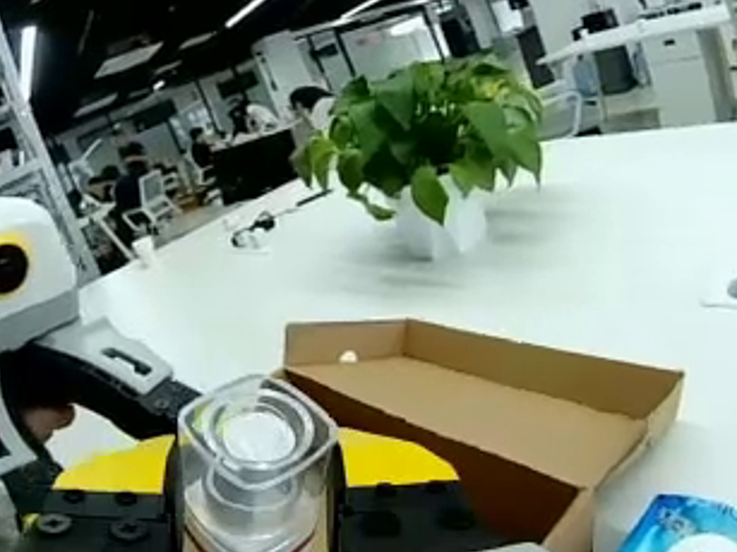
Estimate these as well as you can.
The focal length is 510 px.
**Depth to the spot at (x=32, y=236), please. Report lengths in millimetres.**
172

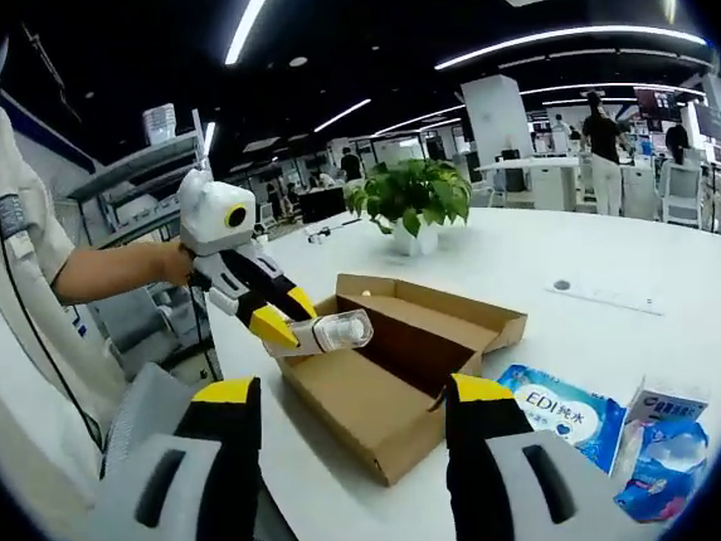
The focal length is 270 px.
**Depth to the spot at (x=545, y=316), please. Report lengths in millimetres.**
376

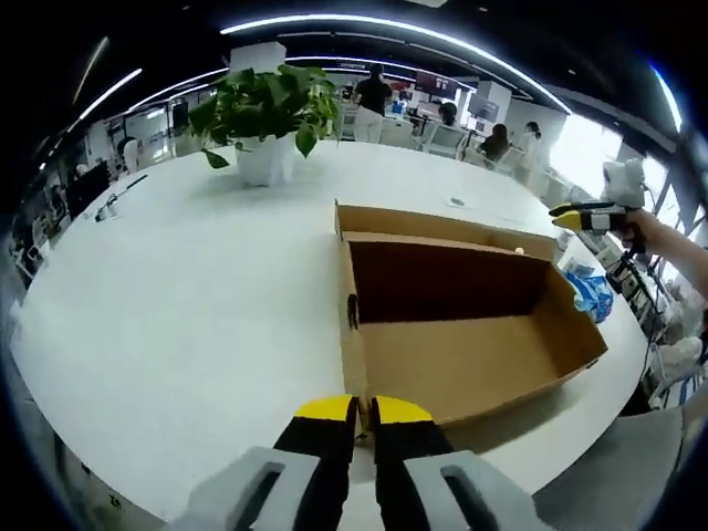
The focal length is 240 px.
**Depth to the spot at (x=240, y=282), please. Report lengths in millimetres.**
269

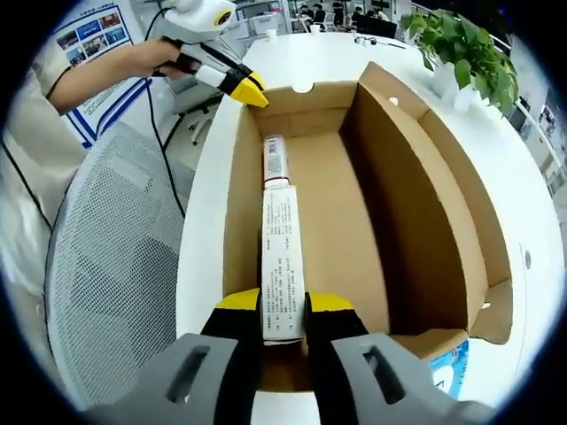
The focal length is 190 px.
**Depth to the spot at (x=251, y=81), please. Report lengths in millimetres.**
186

